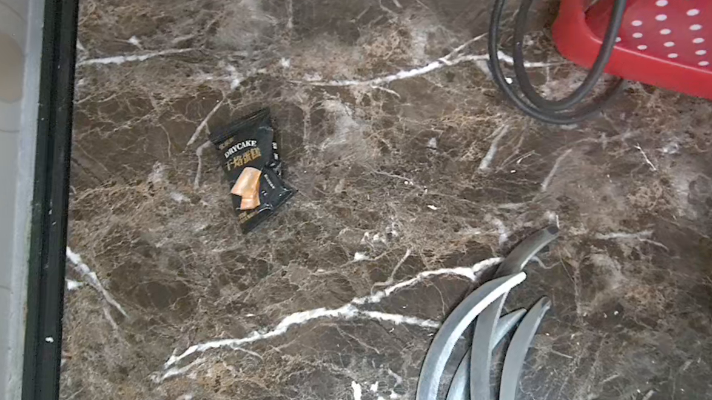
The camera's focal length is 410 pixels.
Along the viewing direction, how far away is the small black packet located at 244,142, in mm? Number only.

311

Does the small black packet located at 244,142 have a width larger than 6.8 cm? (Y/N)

N

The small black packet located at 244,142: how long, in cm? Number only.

7.5

